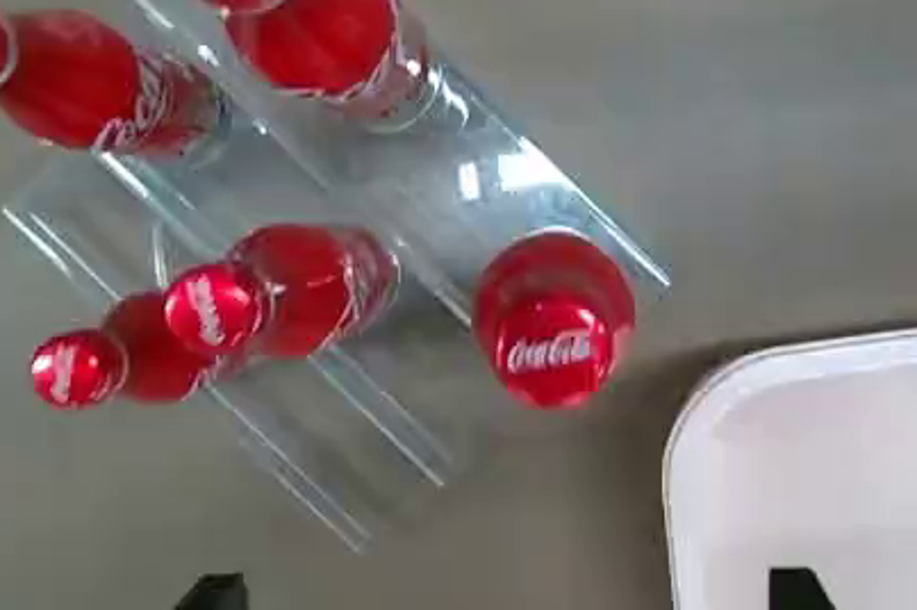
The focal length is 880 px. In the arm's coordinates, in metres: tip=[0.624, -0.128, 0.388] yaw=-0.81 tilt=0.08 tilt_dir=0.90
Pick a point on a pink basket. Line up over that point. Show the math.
Pink basket: pixel (683, 563)
Where the gripper would land: (560, 334)
Gap right in the picture ≈ 0.057 m
Gap up in the picture ≈ -0.088 m
Picture right, in the arm's axes = (cos(yaw), sin(yaw)) = (cos(-0.81), sin(-0.81)) = (0.689, -0.724)
Picture up, in the arm's axes = (-sin(yaw), cos(yaw)) = (0.724, 0.689)
Move = gap right × picture right + gap up × picture up = 0.057 × (0.689, -0.724) + (-0.088) × (0.724, 0.689) = (-0.024, -0.102) m
Goal = tip + move = (0.624, -0.128) + (-0.024, -0.102) = (0.600, -0.230) m
Distance to move = √((-0.024)² + (-0.102)²) = 0.105 m
Lined up to begin with (within 0.02 m)? 0.105 ≥ 0.02, so no
